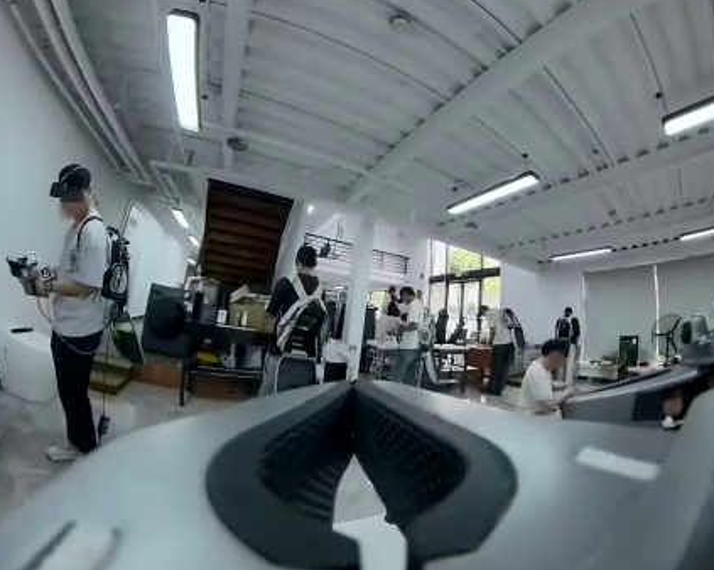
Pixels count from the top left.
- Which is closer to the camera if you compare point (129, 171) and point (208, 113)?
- point (208, 113)
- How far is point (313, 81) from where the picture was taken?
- 1.62m
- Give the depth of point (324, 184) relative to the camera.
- 3.27m
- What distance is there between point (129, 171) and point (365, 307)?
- 3.78m
